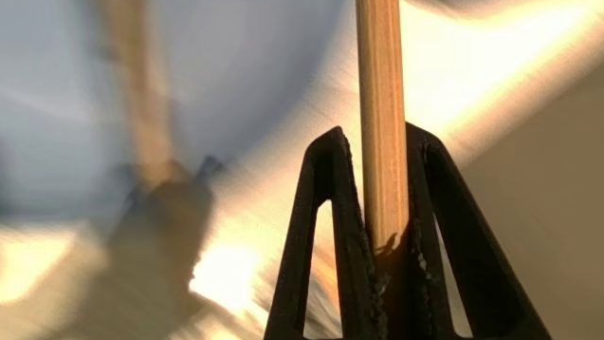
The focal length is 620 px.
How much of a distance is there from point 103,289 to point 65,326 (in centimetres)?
1.7

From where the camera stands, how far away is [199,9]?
0.732 feet

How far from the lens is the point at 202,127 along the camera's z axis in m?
0.22

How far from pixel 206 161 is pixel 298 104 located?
0.04m

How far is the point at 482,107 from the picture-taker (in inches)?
10.32

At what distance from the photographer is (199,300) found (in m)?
0.21

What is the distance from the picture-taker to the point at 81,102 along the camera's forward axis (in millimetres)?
206

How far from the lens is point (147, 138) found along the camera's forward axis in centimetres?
21.4

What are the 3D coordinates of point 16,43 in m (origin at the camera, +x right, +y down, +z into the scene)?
(-0.092, -0.041, 0.202)

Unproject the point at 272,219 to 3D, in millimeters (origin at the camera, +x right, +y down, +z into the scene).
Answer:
(-11, 19, 225)

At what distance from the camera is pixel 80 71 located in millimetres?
207

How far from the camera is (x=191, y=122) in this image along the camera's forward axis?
0.715 ft

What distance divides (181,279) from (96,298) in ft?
0.09

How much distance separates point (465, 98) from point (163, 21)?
127mm

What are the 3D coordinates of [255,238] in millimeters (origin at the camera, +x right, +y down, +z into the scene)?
(-17, 25, 222)

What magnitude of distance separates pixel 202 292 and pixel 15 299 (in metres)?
0.06

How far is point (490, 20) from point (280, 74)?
106 mm

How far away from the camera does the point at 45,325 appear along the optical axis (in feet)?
0.67
